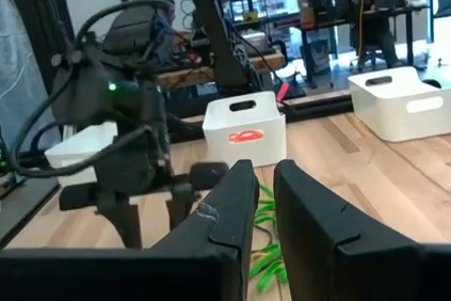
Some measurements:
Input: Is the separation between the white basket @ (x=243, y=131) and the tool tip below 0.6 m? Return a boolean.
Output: true
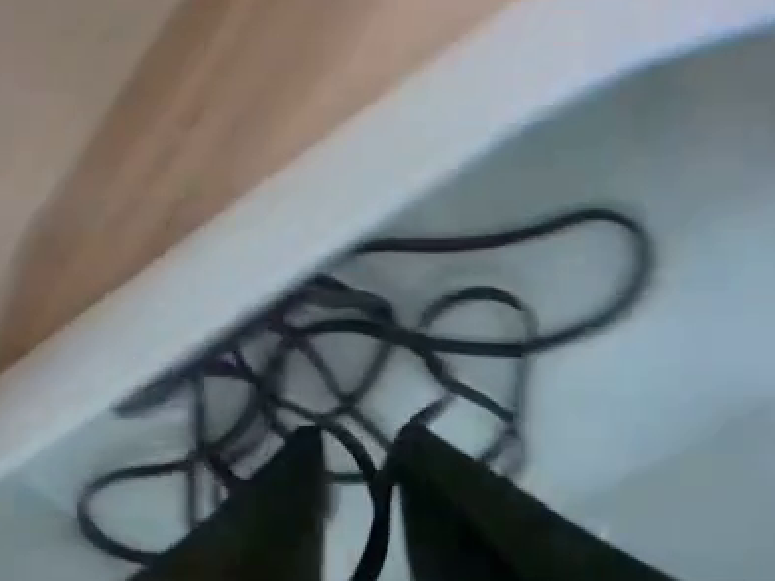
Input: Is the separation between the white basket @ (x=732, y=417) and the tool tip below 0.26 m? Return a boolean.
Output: true
